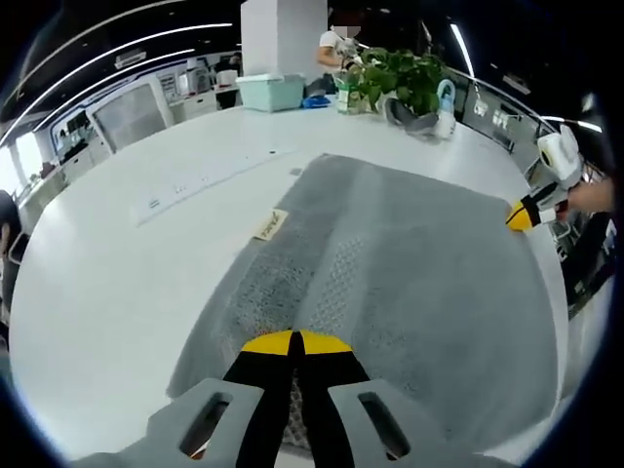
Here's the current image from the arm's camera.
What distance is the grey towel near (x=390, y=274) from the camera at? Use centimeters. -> 14 centimeters
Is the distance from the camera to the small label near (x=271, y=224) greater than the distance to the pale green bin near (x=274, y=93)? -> no
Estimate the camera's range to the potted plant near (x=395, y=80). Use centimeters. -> 43 centimeters
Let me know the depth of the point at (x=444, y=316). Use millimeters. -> 113 millimeters
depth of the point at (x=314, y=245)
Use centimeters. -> 17 centimeters
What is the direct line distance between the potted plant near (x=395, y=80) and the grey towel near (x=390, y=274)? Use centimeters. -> 60 centimeters
